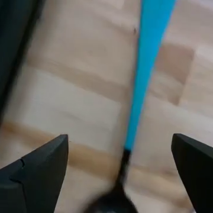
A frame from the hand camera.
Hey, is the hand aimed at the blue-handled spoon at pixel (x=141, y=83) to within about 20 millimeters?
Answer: no
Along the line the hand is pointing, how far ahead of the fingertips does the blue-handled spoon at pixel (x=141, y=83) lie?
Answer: roughly 2.5 centimeters
